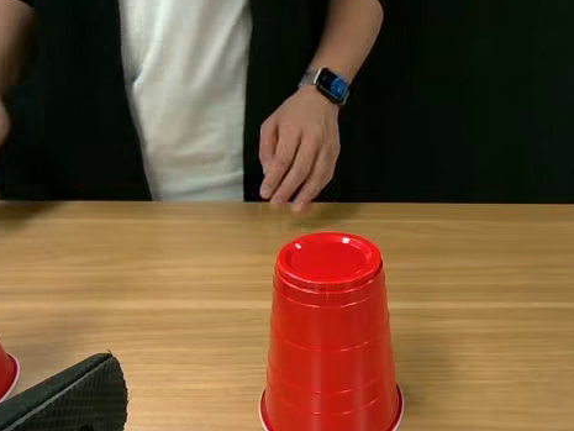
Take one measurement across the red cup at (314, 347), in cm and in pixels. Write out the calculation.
Physical span ≈ 7.4 cm
Endpoints: (270, 347), (391, 347)
Apparent span = 391 - 270 = 121 px
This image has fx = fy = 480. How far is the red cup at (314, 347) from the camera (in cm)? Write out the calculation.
Depth = focal length * physical span / apparent span = 480 * 7.4 / 121 = 29.4 cm
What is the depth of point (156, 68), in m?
0.61
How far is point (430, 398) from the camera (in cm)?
33.2
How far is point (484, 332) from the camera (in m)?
0.40
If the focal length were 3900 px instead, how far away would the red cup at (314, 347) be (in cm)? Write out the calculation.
Depth = focal length * physical span / apparent span = 3900 * 7.4 / 121 = 238.5 cm
